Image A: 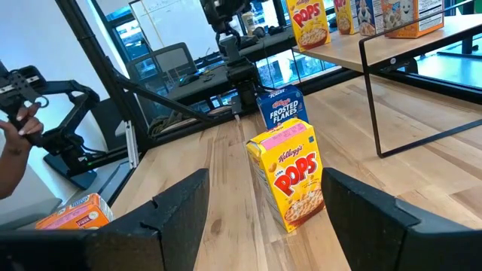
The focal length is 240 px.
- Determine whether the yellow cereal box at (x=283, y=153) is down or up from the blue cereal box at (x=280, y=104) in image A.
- Down.
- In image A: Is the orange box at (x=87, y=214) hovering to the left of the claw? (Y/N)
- Y.
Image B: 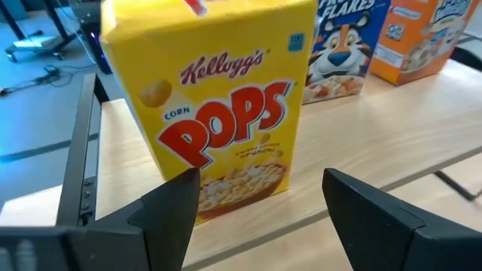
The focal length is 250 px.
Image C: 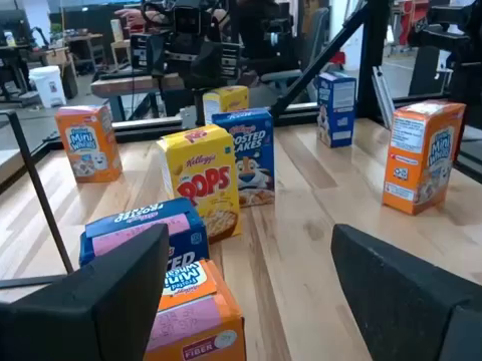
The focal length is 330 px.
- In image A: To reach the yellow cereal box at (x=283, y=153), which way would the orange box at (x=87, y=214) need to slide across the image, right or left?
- Right.
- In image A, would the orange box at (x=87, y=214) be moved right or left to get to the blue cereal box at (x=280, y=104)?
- Right.
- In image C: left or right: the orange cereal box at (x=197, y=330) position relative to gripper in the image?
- Left.
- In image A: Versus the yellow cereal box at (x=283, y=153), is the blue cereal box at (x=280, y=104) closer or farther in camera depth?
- Farther.
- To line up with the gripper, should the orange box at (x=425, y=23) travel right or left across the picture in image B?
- Left.
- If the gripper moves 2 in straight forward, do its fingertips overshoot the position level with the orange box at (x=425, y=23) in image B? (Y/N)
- N.
